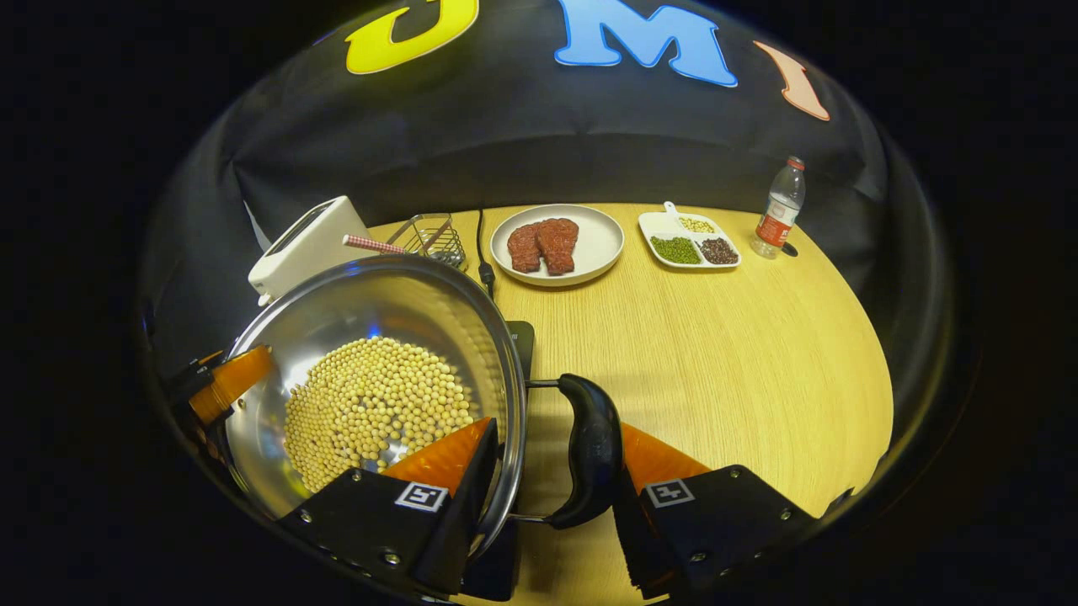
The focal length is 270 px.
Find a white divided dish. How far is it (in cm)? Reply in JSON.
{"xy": [660, 224], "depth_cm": 42.6}
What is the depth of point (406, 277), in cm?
17.4
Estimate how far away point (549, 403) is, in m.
0.259
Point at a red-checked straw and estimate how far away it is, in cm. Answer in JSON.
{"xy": [360, 242], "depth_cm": 25.4}
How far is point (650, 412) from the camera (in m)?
0.239
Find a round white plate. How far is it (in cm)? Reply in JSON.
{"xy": [600, 238], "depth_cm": 42.0}
